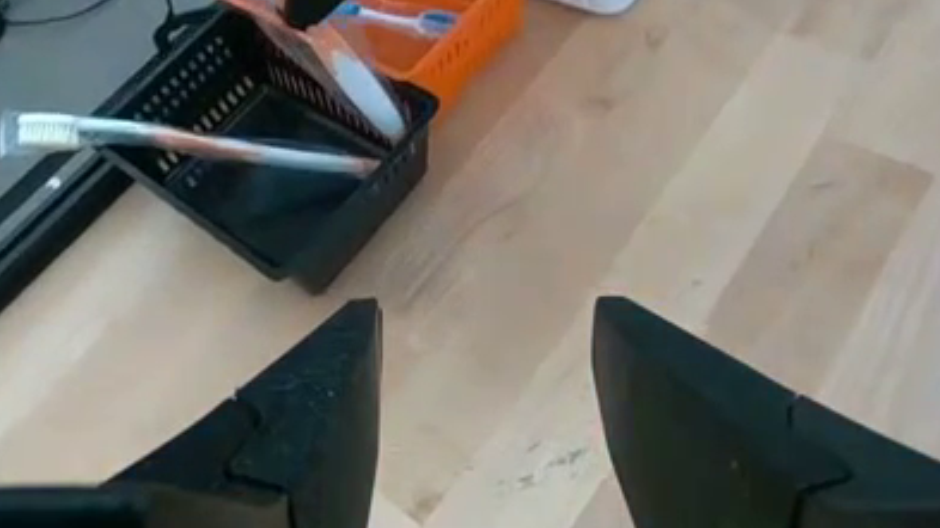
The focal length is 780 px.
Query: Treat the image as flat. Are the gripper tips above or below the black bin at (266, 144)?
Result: In the image, the gripper tips are below the black bin at (266, 144).
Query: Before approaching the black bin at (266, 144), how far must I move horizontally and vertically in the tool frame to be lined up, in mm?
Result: You'd move 84 millimeters left and 58 millimeters down.
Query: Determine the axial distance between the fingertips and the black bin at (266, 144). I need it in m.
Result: Close to 0.282 meters.
